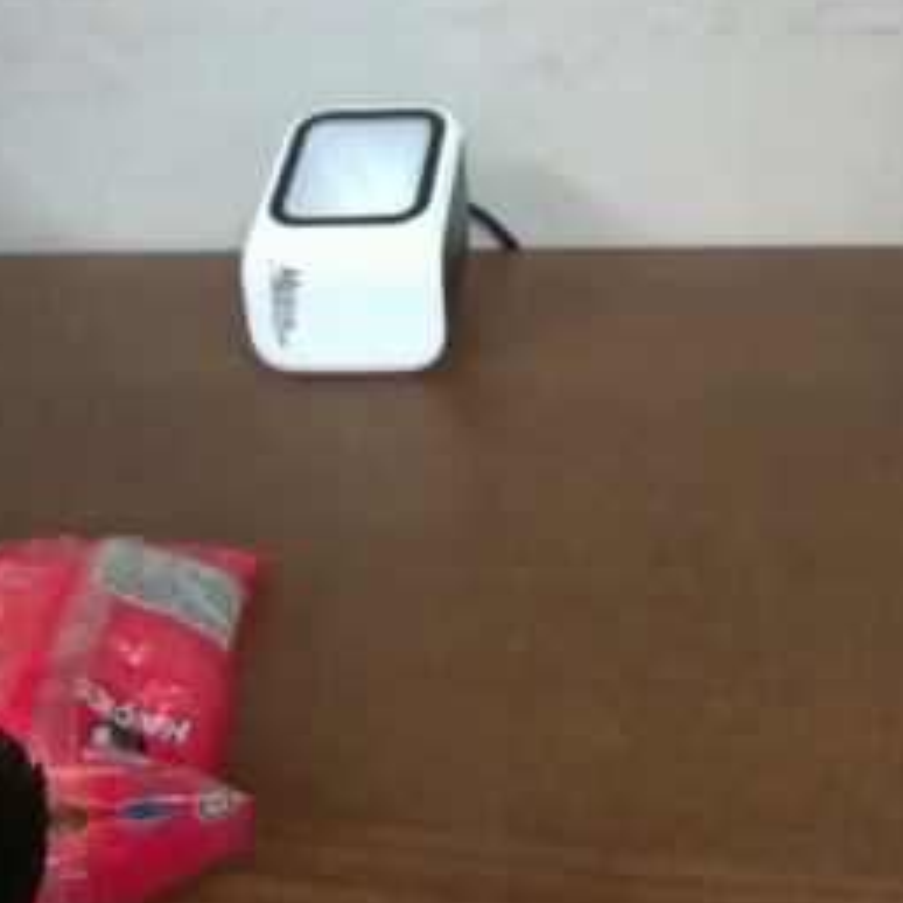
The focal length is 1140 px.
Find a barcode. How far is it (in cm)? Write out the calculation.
Pixel: (152, 579)
Endpoints: (101, 550), (237, 616)
Size in the image = √((237 − 101)² + (616 − 550)²) = 151 px
Physical size ≈ 4.5 cm
Depth = focal length × physical size / size in the image = 1140 × 4.5 / 151 = 34.0 cm
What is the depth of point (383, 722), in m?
0.33
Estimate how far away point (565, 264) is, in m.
0.61
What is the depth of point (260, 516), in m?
0.42
